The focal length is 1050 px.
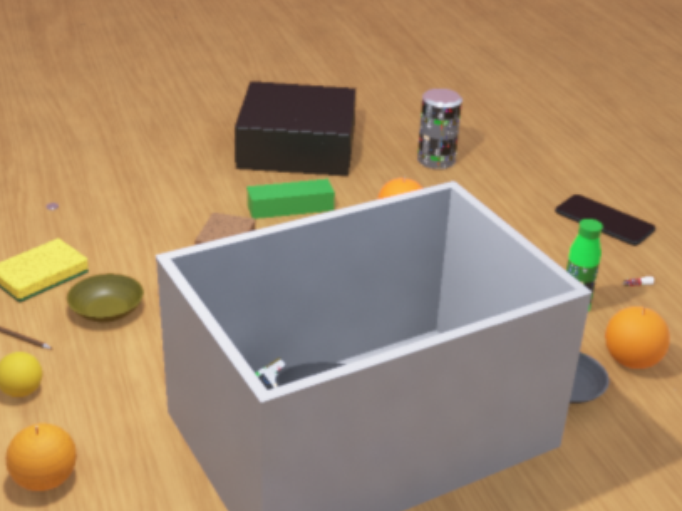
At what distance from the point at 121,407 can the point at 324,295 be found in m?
0.271

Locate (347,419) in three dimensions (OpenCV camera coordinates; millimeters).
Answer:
(6, 156, 1003)

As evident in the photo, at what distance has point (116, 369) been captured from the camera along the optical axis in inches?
51.38

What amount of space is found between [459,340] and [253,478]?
23.8cm

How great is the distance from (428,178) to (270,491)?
33.14 inches

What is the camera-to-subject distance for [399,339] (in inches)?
53.57

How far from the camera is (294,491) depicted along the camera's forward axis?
1018mm

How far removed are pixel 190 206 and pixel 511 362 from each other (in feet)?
2.323

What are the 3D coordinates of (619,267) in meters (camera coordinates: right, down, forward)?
(0.409, 0.017, 1.534)

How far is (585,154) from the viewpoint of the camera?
182.8 centimetres

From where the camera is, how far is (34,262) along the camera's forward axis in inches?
57.09

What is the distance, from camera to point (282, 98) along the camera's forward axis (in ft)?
5.879

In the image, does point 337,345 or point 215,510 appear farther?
point 337,345

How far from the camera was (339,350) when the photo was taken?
4.319 feet

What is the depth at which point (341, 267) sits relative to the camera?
1.245 meters

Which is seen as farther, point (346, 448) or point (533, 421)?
point (533, 421)

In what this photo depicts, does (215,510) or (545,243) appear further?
(545,243)
